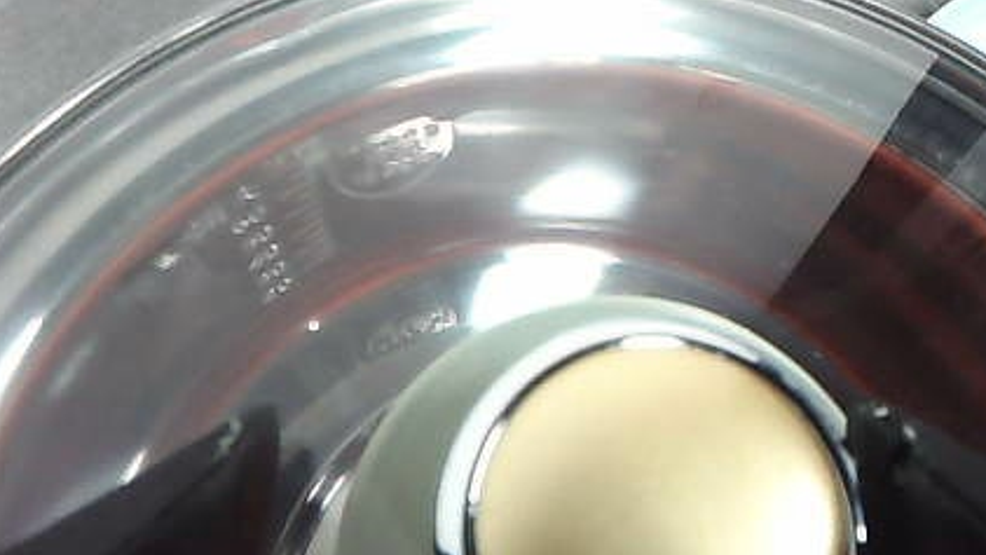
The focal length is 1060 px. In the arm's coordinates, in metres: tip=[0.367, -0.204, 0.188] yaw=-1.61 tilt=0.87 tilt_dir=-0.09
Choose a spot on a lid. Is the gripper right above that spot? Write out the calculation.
Lid: at (420, 148)
Spot straight below the gripper: (564, 436)
Gap right in the picture ≈ -0.026 m
Gap up in the picture ≈ 0.079 m
Picture right, in the arm's axes = (cos(yaw), sin(yaw)) = (cos(-1.61), sin(-1.61)) = (-0.039, -0.999)
Picture up, in the arm's axes = (-sin(yaw), cos(yaw)) = (0.999, -0.039)
Move = gap right × picture right + gap up × picture up = -0.026 × (-0.039, -0.999) + 0.079 × (0.999, -0.039) = (0.080, 0.023) m
Goal = tip + move = (0.367, -0.204) + (0.080, 0.023) = (0.447, -0.181) m
Length of the move = √(0.080² + 0.023²) = 0.083 m
Lined up (within 0.02 m)? 0.083 ≥ 0.02, so no
